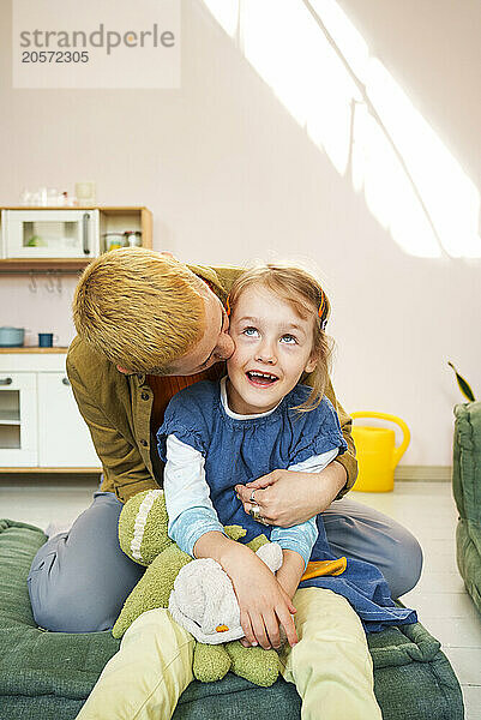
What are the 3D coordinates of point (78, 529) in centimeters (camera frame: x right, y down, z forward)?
(-37, 39, 172)

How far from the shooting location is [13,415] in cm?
383

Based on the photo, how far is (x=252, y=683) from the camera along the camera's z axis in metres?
1.20

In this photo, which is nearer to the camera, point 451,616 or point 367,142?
point 451,616

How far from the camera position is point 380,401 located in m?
4.28

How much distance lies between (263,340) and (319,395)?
0.60 ft

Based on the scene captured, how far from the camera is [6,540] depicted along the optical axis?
6.82 ft

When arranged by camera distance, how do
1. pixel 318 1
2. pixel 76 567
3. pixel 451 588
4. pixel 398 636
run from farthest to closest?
pixel 318 1 → pixel 451 588 → pixel 76 567 → pixel 398 636

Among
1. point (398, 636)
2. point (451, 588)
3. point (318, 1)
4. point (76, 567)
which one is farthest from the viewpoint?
point (318, 1)

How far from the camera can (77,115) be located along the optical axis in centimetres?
420

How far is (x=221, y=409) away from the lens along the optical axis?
1.44 m

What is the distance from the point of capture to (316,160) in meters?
4.21

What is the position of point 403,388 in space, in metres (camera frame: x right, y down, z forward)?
(0.93, 0.16, 4.27)

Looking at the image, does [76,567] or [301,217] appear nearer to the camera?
[76,567]

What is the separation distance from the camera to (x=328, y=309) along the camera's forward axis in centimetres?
150

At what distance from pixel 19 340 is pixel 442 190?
8.07 ft

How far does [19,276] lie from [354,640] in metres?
3.54

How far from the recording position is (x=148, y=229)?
13.1 feet

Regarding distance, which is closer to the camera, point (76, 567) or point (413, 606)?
point (76, 567)

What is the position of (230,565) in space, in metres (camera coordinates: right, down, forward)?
(-0.02, 0.33, 1.20)

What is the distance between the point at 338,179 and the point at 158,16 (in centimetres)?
134

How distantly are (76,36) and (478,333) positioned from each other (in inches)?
110

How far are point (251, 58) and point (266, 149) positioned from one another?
1.68ft
